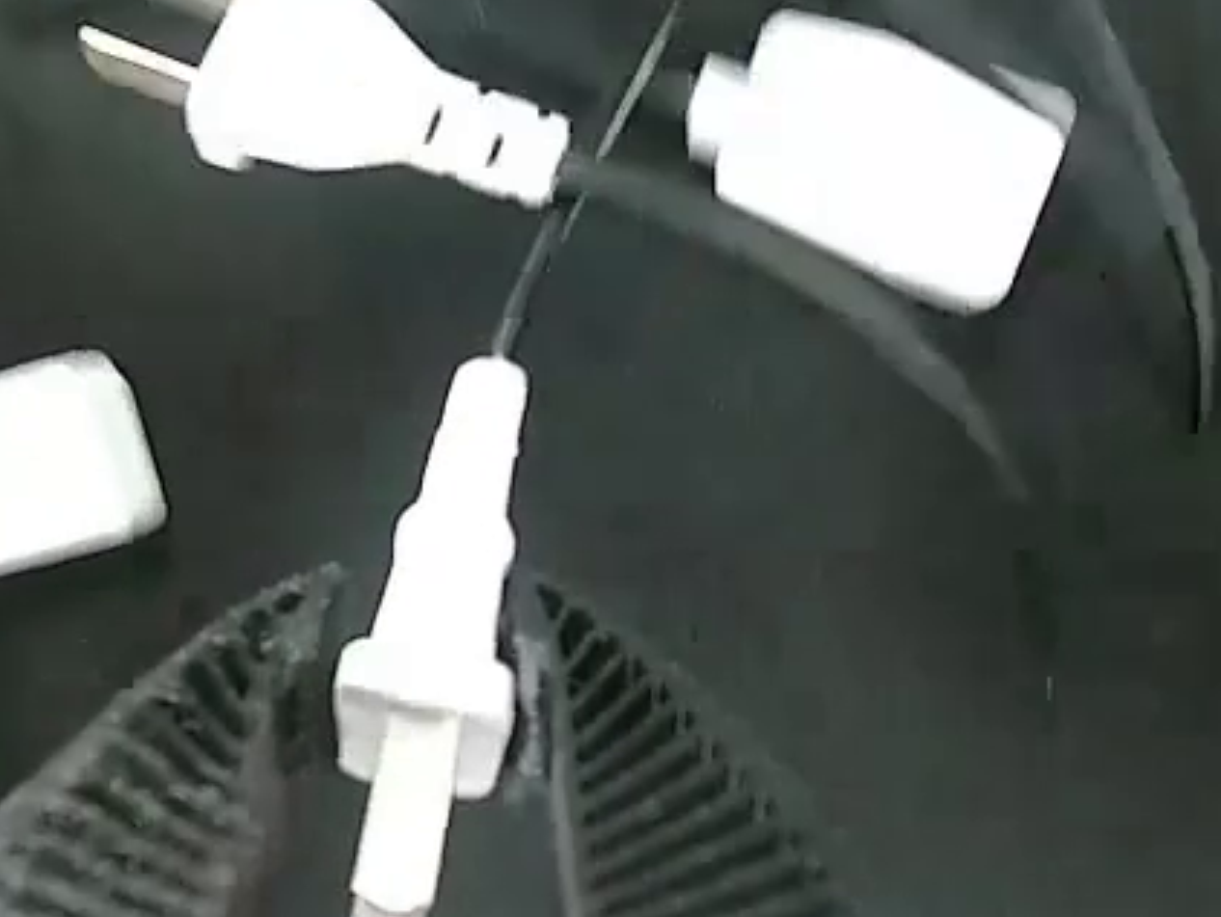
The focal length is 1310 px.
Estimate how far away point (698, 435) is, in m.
0.233
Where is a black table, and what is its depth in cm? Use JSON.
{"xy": [1199, 721], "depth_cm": 22.9}
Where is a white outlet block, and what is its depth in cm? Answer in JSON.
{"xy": [886, 154], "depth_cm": 20.3}
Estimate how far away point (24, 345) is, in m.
0.245
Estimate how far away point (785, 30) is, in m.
0.208
